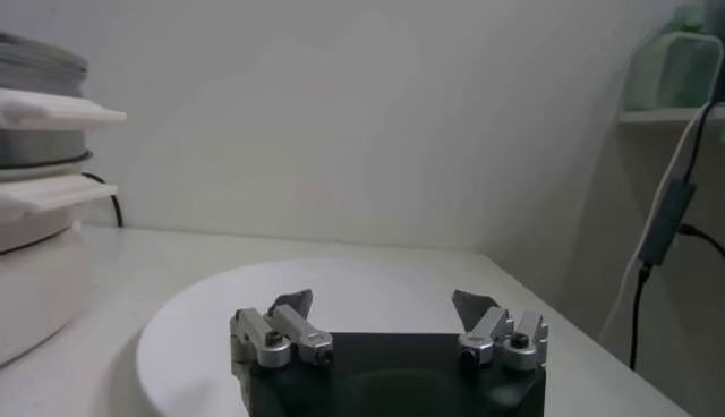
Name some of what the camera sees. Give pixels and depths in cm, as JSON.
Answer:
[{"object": "plate", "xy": [341, 295], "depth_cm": 43.8}]

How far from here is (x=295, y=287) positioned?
438 millimetres

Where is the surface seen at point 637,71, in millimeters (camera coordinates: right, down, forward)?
(472, -241, 642)

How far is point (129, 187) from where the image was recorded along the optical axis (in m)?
0.60

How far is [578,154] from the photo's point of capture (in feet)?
2.22

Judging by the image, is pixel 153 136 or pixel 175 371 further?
pixel 153 136

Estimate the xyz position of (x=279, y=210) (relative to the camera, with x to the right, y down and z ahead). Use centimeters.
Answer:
(-15.1, 0.0, 63.9)

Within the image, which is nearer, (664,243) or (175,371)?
(175,371)

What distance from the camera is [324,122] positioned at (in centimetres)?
61.4

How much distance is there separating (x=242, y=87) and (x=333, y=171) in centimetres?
19.6

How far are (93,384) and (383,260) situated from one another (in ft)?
1.34

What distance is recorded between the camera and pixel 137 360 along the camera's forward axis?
0.25 meters

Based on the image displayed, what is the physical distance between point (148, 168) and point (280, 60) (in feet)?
0.90

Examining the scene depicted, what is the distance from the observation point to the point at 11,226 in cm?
25.6

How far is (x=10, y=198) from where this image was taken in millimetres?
232

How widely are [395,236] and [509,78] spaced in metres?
0.33

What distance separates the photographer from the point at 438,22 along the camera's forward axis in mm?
595
